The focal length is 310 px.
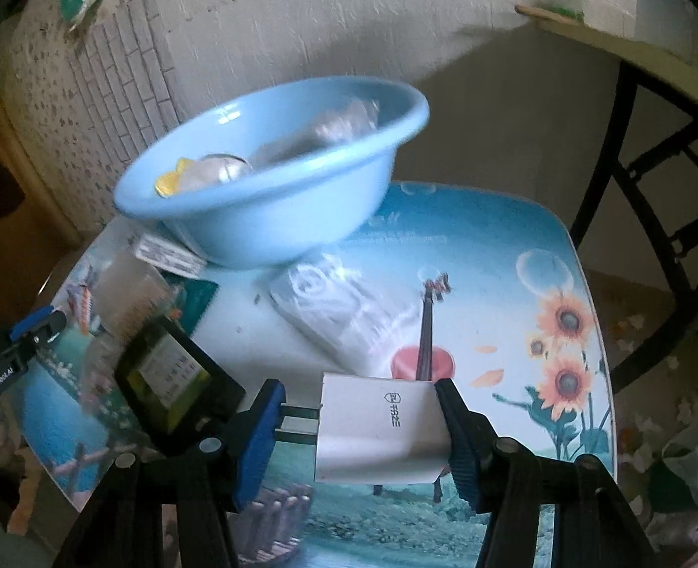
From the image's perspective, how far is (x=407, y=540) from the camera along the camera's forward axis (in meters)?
0.098

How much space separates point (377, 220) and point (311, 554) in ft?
0.763

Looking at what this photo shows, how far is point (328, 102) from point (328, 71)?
0.396 meters

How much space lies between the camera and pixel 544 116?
18.76 inches

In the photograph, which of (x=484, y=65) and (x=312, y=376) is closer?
(x=312, y=376)

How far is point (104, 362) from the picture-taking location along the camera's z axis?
0.534ft

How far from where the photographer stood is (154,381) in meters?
0.144

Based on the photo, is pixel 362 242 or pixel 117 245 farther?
pixel 117 245

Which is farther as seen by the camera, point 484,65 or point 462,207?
point 484,65

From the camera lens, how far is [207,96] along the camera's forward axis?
657 millimetres

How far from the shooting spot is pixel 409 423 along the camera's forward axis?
0.090 metres

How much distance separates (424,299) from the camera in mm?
186

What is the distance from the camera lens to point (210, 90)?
0.638 m

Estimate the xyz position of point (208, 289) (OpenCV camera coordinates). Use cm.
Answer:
(-10.5, 0.3, 20.9)

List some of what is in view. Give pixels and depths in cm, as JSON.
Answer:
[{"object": "white charger", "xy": [378, 432], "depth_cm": 8.7}]

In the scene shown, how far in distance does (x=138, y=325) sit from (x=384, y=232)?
0.200 metres

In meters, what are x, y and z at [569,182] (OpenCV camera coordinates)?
(0.528, -0.258, 0.563)

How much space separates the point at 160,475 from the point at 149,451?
11.9cm
